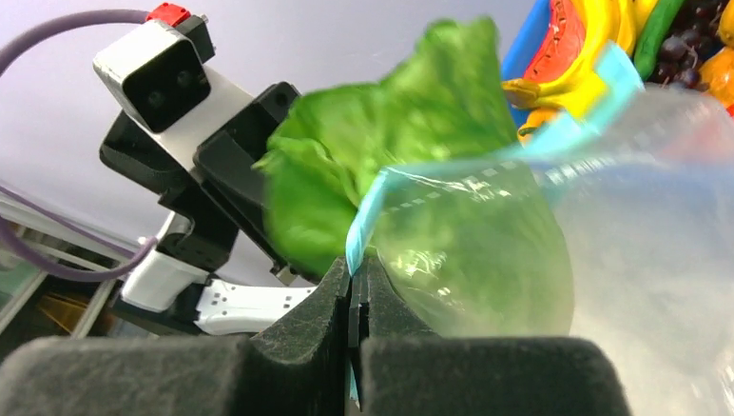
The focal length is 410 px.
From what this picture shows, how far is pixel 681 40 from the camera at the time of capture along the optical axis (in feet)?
1.190

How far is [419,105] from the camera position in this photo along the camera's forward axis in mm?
167

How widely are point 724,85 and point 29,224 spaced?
906 millimetres

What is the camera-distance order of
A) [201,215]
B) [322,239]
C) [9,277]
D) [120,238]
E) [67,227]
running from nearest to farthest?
[322,239]
[201,215]
[67,227]
[120,238]
[9,277]

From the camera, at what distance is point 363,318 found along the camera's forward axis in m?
0.092

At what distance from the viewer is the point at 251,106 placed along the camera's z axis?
0.231 meters

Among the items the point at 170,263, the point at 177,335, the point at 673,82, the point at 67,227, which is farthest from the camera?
the point at 67,227

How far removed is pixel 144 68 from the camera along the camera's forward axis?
0.191m

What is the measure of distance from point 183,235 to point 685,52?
46.4 cm

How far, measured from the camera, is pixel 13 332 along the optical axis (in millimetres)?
1925

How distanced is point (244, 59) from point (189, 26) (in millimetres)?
432

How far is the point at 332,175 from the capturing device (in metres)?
0.183

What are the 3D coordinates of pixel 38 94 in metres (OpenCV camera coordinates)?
(-0.468, -0.161, 0.593)

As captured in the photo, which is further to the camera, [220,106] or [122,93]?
[220,106]

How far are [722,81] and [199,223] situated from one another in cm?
46.2

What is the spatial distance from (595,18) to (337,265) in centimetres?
39.0

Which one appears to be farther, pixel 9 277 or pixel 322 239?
pixel 9 277

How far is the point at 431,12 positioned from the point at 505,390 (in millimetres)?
663

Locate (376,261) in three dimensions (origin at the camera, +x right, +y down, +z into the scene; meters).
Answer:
(0.003, 0.017, 0.135)

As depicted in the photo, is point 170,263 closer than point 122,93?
No

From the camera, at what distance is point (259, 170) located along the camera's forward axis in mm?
216

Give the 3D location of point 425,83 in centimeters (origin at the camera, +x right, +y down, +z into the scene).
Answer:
(2.3, -5.0, 16.5)

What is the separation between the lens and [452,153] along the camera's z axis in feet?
0.542
